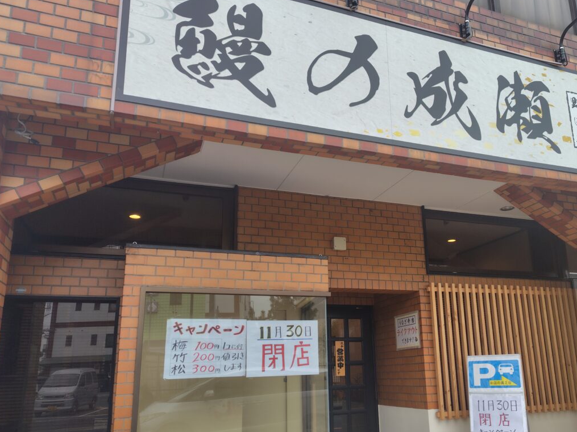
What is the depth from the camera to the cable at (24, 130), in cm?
266.0
